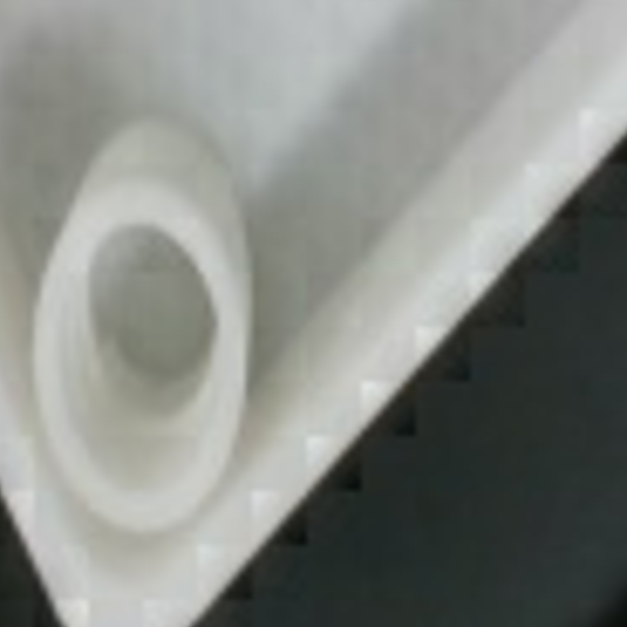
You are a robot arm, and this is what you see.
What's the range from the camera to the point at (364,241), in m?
0.195 m.
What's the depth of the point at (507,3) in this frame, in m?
0.188 m.
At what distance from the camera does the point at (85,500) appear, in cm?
18.2 cm.
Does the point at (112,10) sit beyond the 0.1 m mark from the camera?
Yep.
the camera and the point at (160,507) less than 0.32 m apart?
Yep.
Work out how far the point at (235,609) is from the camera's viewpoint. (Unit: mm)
208 mm.
